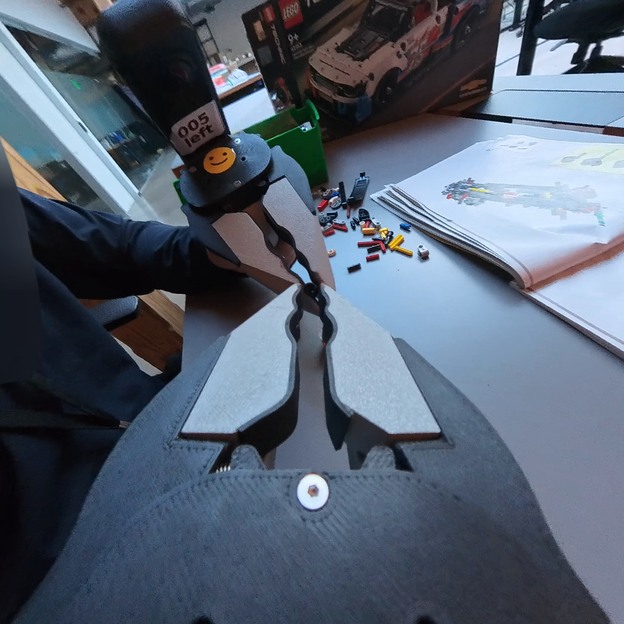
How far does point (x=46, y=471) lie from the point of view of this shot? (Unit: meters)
0.204 meters
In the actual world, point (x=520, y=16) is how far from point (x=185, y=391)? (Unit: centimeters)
544.7 centimeters
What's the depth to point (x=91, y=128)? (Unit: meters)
4.156 meters
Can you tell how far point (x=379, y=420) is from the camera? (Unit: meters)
0.067 meters
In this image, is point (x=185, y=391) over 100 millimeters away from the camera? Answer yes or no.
no
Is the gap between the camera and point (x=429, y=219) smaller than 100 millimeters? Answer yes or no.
no
